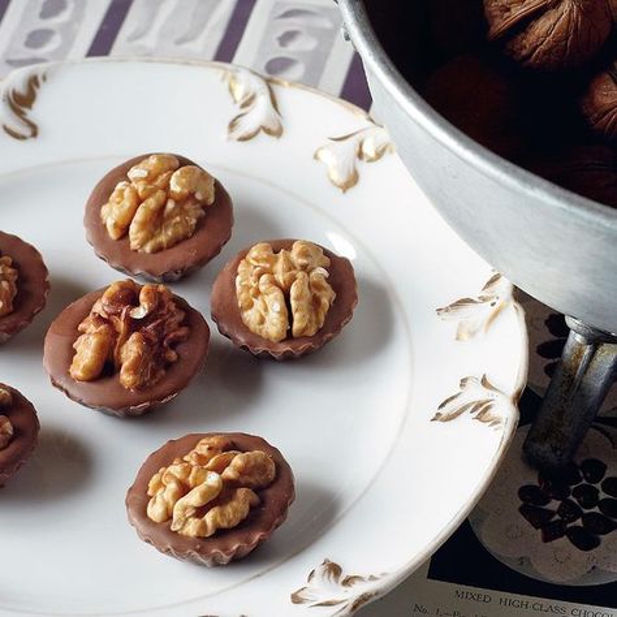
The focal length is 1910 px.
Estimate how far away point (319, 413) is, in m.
0.52
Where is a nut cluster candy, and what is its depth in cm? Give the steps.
Pixel: (211, 496)
Endpoints: (128, 513), (293, 479)
Size in the image = √((293 - 128)² + (513 - 479)²) = 168 px
Physical size ≈ 4.2 cm
Distance = focal length · physical size / size in the image = 1910 · 4.2 / 168 = 47.8 cm
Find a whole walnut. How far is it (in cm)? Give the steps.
Pixel: (478, 102)
Endpoints: (441, 67), (521, 145)
Size in the image = √((521 - 441)² + (145 - 67)²) = 112 px
Physical size ≈ 2.7 cm
Distance = focal length · physical size / size in the image = 1910 · 2.7 / 112 = 46.0 cm
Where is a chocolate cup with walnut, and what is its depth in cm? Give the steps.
Pixel: (221, 538)
Endpoints: (129, 516), (294, 496)
Size in the image = √((294 - 129)² + (516 - 496)²) = 166 px
Physical size ≈ 4.2 cm
Distance = focal length · physical size / size in the image = 1910 · 4.2 / 166 = 48.3 cm
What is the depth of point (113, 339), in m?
0.52
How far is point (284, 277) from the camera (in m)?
0.53
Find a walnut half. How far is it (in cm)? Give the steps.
Pixel: (208, 487)
Endpoints: (147, 513), (272, 461)
Size in the image = √((272 - 147)² + (513 - 461)²) = 135 px
Physical size ≈ 3.4 cm
Distance = focal length · physical size / size in the image = 1910 · 3.4 / 135 = 48.1 cm
